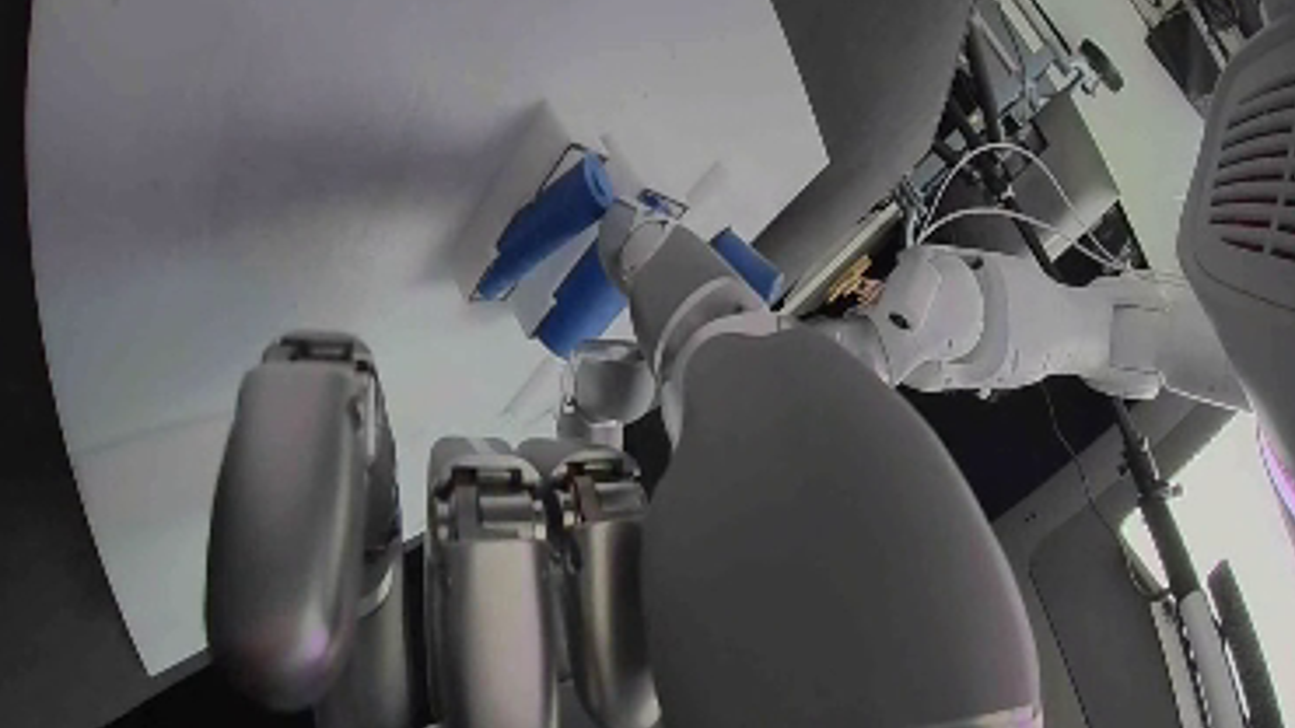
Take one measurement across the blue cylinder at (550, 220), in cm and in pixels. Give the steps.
Actual size ≈ 4.7 cm
Edges: (480, 277), (608, 174)
Size in the image = √((608 - 480)² + (277 - 174)²) = 164 px
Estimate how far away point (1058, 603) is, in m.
1.691
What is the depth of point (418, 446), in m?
0.220
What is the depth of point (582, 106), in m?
0.126
